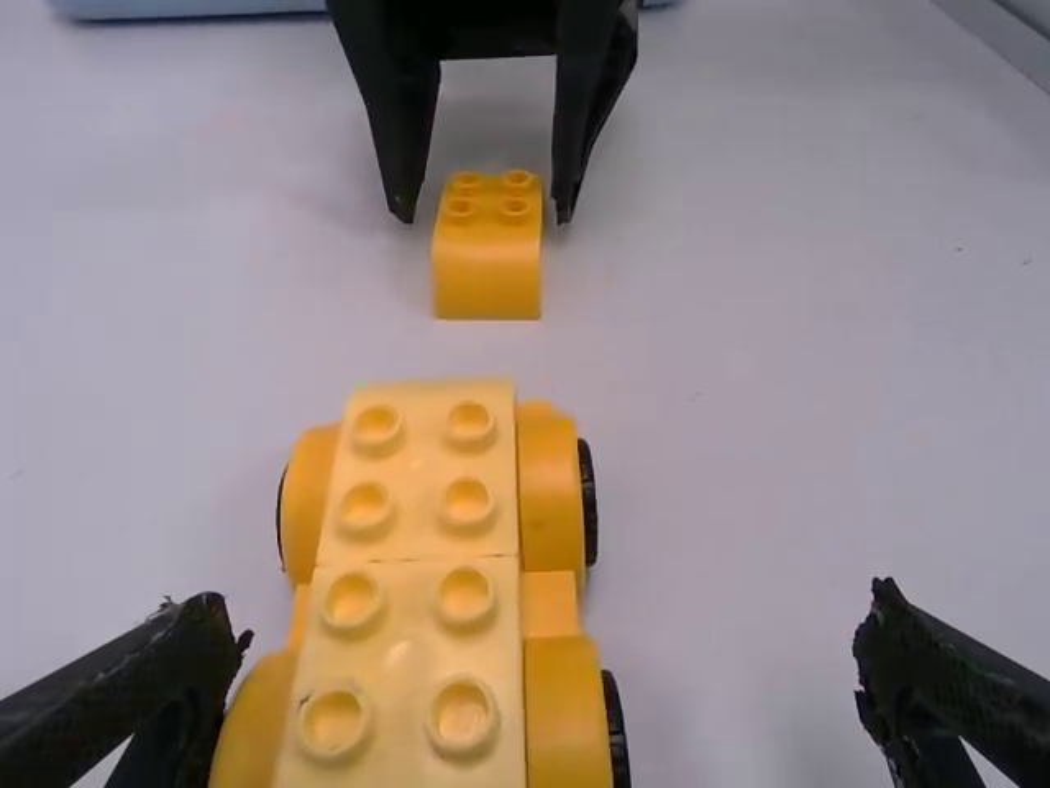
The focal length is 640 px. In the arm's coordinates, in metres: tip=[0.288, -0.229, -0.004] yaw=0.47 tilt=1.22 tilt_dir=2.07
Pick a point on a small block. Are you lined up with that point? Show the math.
Small block: pixel (488, 261)
Spot straight below the gripper: (543, 637)
Error right in the picture ≈ -0.015 m
Error up in the picture ≈ 0.115 m
Picture right, in the arm's axes = (cos(yaw), sin(yaw)) = (cos(0.47), sin(0.47)) = (0.892, 0.453)
Picture up, in the arm's axes = (-sin(yaw), cos(yaw)) = (-0.453, 0.892)
Move = error right × picture right + error up × picture up = -0.015 × (0.892, 0.453) + 0.115 × (-0.453, 0.892) = (-0.065, 0.096) m
New position = tip + move = (0.288, -0.229) + (-0.065, 0.096) = (0.223, -0.133) m
Length of the move = √((-0.065)² + 0.096²) = 0.116 m
Lined up (within 0.02 m)? 0.116 ≥ 0.02, so no
